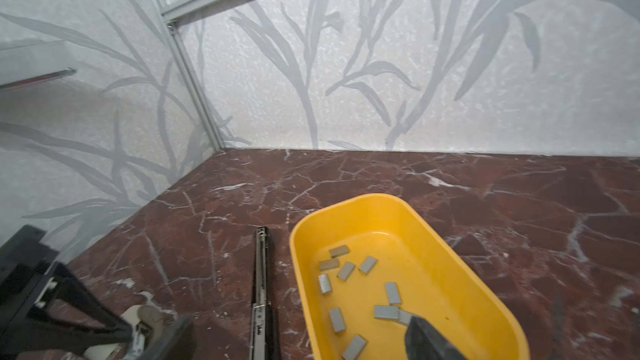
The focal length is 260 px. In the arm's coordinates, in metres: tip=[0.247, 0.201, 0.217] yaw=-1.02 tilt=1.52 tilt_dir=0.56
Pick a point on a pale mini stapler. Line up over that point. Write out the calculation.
Pale mini stapler: at (147, 314)
Spot straight below the gripper: below the image
Error right in the image ≈ -0.172 m
Error up in the image ≈ 0.100 m
Image right, in the arm's axes = (cos(yaw), sin(yaw)) = (cos(-1.02), sin(-1.02)) = (0.523, -0.852)
Image up, in the arm's axes = (-sin(yaw), cos(yaw)) = (0.852, 0.523)
Move = error right · image right + error up · image up = -0.172 · (0.523, -0.852) + 0.100 · (0.852, 0.523) = (-0.005, 0.199) m
Goal = tip + move = (0.247, 0.201) + (-0.005, 0.199) = (0.242, 0.400) m
Distance to move = √((-0.005)² + 0.199²) = 0.199 m
Lined up before moving (within 0.02 m)? 0.199 ≥ 0.02, so no
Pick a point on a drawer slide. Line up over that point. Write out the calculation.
Drawer slide: at (261, 288)
Spot straight below the gripper: below the image
Error right in the image ≈ -0.096 m
Error up in the image ≈ 0.180 m
Image right, in the arm's axes = (cos(yaw), sin(yaw)) = (cos(-1.02), sin(-1.02)) = (0.523, -0.852)
Image up, in the arm's axes = (-sin(yaw), cos(yaw)) = (0.852, 0.523)
Move = error right · image right + error up · image up = -0.096 · (0.523, -0.852) + 0.180 · (0.852, 0.523) = (0.103, 0.176) m
Goal = tip + move = (0.247, 0.201) + (0.103, 0.176) = (0.350, 0.377) m
Distance to move = √(0.103² + 0.176²) = 0.204 m
Lined up before moving (within 0.02 m)? 0.204 ≥ 0.02, so no
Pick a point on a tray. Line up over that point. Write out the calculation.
Tray: at (455, 288)
Spot straight below the gripper: below the image
Error right in the image ≈ 0.127 m
Error up in the image ≈ 0.125 m
Image right, in the arm's axes = (cos(yaw), sin(yaw)) = (cos(-1.02), sin(-1.02)) = (0.523, -0.852)
Image up, in the arm's axes = (-sin(yaw), cos(yaw)) = (0.852, 0.523)
Move = error right · image right + error up · image up = 0.127 · (0.523, -0.852) + 0.125 · (0.852, 0.523) = (0.173, -0.043) m
Goal = tip + move = (0.247, 0.201) + (0.173, -0.043) = (0.420, 0.158) m
Distance to move = √(0.173² + (-0.043)²) = 0.178 m
Lined up before moving (within 0.02 m)? 0.178 ≥ 0.02, so no
